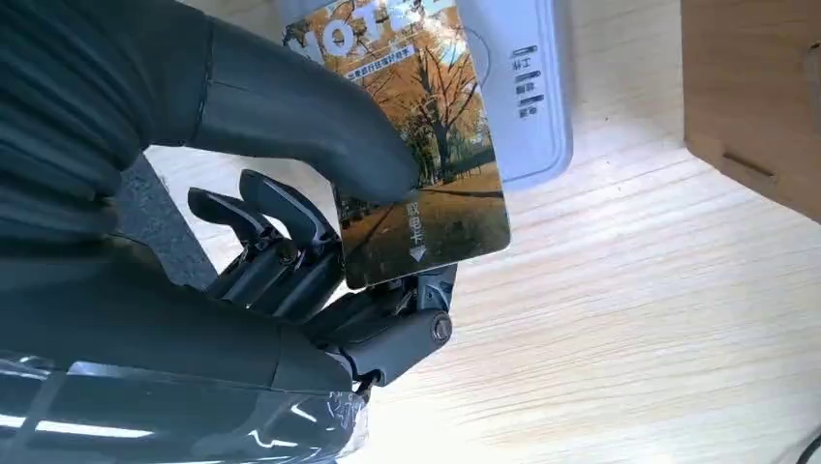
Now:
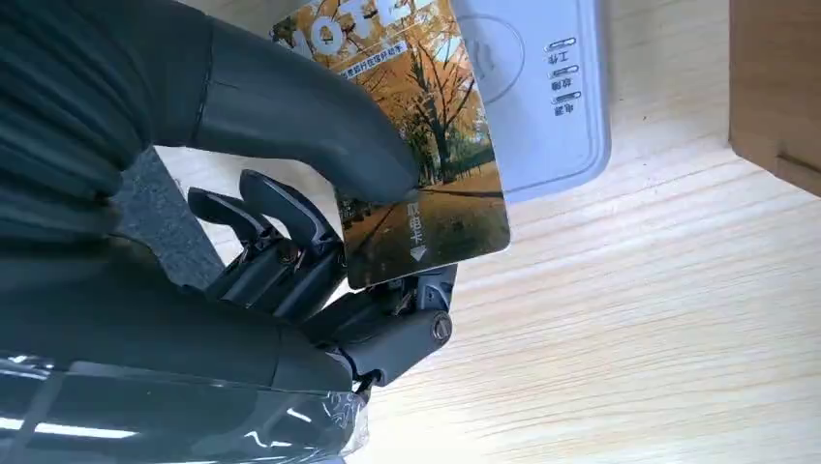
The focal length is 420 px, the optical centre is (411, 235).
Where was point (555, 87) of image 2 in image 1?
[519, 91]
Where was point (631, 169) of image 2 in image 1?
[595, 167]
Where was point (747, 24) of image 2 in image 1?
[696, 34]
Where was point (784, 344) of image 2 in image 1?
[740, 330]
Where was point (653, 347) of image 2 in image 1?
[620, 335]
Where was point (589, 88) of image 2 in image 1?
[550, 91]
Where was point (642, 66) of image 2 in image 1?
[603, 71]
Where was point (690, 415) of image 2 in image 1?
[657, 399]
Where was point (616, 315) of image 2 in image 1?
[585, 305]
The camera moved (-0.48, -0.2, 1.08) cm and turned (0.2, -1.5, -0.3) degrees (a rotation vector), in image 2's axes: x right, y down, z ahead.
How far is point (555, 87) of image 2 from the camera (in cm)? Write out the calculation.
Match in image 1: (519, 91)
Lens distortion: small
Corrected for the turn = (519, 91) rotated by (-0.2, 1.5, 0.3) degrees = (531, 92)
Parallax in x = 531 - 555 = -24 px
Pixels from centre = 531 - 411 = 120 px
Depth = (focal length × move right - pixels from centre × move ahead) / parallax = (420 × (-0.48) - 120 × 1.08) / (-24) = (-201.6 - 129.6) / (-24) = -331.2 / (-24) = 13.8 cm
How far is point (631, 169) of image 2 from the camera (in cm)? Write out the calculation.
Match in image 1: (595, 167)
Lens distortion: small
Corrected for the turn = (595, 167) rotated by (-0.2, 1.5, 0.3) degrees = (609, 169)
Parallax in x = 609 - 631 = -22 px
Pixels from centre = 609 - 411 = 198 px
Depth = (focal length × move right - pixels from centre × move ahead) / parallax = (420 × (-0.48) - 198 × 1.08) / (-22) = (-201.6 - 213.84) / (-22) = -415.44 / (-22) = 18.9 cm
